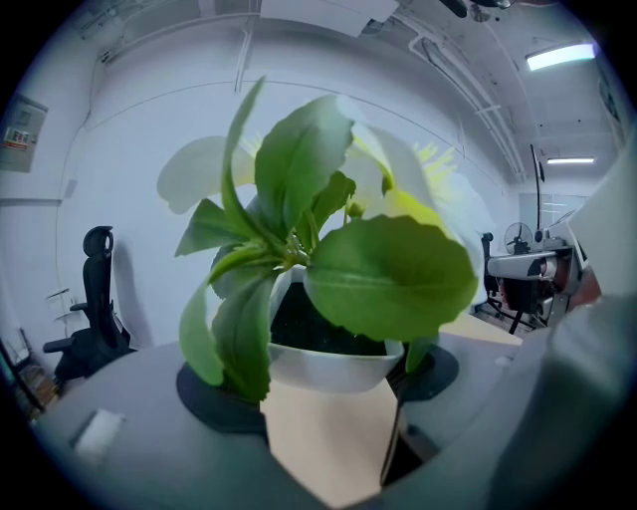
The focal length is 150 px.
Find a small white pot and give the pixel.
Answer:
[328,364]

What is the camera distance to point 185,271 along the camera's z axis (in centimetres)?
72.4

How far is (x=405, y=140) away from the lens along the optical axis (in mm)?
1009

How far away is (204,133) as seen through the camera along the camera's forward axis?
24.18 inches

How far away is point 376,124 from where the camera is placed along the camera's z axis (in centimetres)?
91.5

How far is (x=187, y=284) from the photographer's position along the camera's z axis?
2.417 feet

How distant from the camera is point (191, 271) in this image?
0.736 meters
